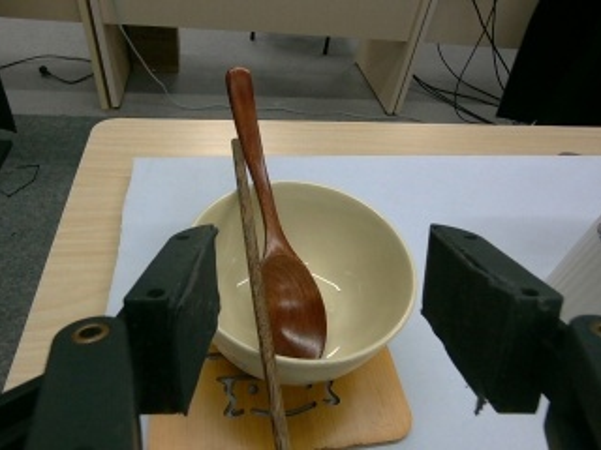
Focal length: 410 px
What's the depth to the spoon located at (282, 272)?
9.2 in.
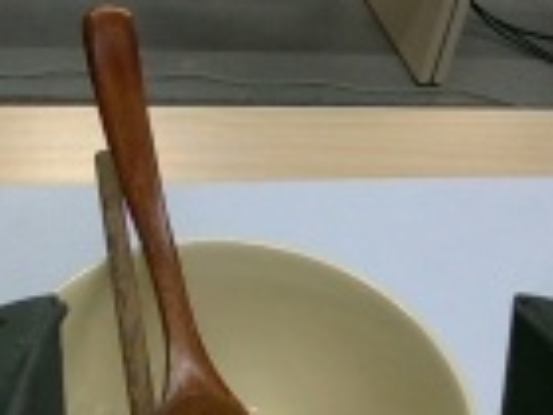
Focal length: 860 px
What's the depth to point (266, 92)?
70.9 in.
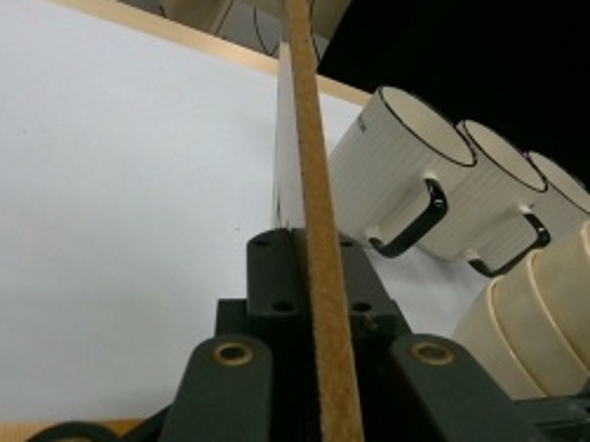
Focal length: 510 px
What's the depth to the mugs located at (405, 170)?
13.8 in.
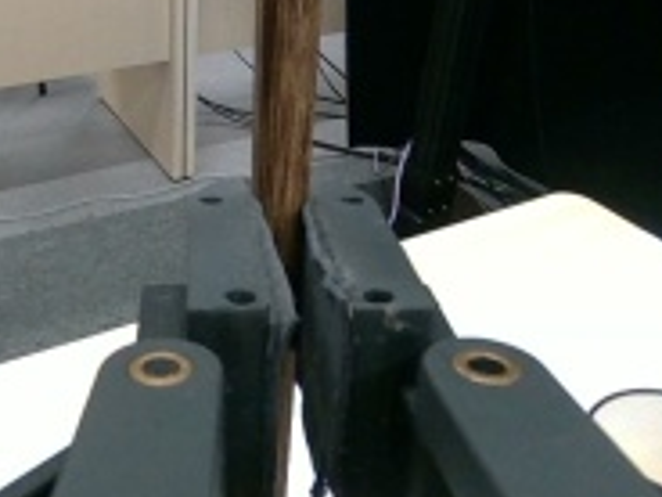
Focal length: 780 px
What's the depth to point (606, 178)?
60.8 in.
